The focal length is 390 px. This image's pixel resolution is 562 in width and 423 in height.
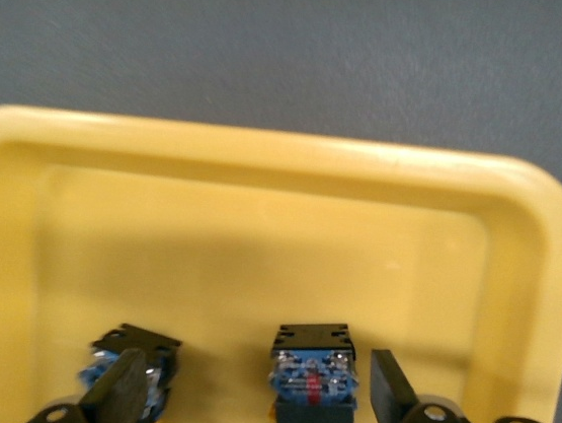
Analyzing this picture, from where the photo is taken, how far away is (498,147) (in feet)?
0.575

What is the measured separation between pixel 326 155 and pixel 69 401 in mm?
174

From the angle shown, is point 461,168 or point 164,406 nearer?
point 461,168

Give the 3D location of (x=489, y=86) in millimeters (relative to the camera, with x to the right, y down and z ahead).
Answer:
(92, -55, 174)

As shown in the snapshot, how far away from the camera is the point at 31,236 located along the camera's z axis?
19.2cm

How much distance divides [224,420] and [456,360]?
11.8cm

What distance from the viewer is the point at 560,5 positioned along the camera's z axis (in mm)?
169

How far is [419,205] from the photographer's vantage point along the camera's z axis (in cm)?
17.7

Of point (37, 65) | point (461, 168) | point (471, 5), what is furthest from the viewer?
point (37, 65)

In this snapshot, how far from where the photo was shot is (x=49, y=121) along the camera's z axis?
161 mm

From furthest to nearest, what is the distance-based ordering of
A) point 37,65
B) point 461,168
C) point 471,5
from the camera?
point 37,65 > point 471,5 > point 461,168

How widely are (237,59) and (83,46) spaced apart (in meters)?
0.076

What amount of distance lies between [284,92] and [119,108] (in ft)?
0.263

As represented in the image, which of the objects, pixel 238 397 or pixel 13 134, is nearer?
pixel 13 134

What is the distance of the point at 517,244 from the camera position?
0.528 ft

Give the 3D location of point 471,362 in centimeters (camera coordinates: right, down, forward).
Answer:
(8.8, 7.0, 17.9)

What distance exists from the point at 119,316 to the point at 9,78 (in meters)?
0.132

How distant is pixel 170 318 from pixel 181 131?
93mm

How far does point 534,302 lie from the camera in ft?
0.500

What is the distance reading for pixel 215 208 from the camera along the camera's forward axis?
0.186m

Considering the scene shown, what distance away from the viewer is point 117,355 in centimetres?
16.5

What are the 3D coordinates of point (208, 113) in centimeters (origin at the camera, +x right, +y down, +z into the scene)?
(-3.4, -4.6, 18.6)
